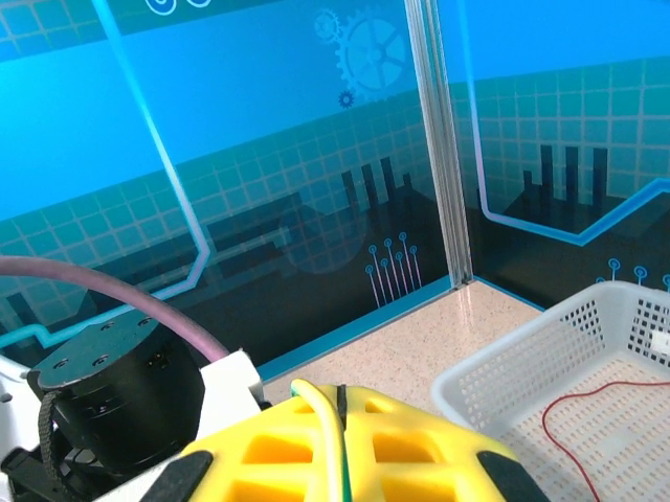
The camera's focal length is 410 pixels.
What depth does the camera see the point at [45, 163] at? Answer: 58.5 centimetres
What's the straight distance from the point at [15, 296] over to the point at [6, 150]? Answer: 21.7 centimetres
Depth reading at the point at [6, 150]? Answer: 56.4 centimetres
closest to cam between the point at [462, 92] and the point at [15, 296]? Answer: the point at [15, 296]
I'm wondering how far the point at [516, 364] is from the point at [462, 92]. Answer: 48.7 centimetres
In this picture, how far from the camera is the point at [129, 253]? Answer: 66.3 centimetres
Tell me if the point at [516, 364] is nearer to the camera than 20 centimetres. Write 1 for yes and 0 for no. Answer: 0
